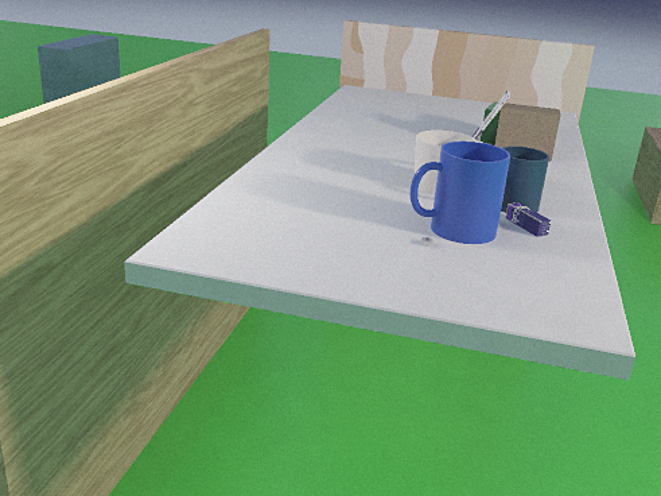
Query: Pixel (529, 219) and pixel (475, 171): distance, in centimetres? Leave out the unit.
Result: 13.0
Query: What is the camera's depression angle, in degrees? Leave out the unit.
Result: 25
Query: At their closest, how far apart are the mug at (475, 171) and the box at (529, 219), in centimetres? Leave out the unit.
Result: 3.9
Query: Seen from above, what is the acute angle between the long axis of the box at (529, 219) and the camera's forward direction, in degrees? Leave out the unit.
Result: 28
